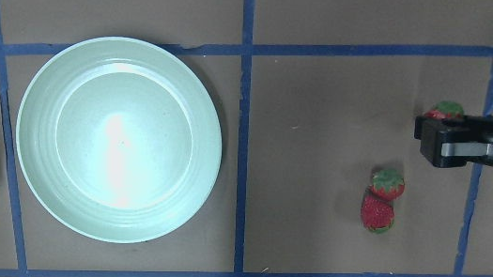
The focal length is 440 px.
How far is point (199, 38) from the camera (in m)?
0.42
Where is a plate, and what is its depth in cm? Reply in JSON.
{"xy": [118, 136], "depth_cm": 43.8}
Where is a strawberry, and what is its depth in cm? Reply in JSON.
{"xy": [387, 185], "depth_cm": 42.7}
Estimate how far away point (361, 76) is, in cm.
42.3
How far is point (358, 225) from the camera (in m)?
0.47
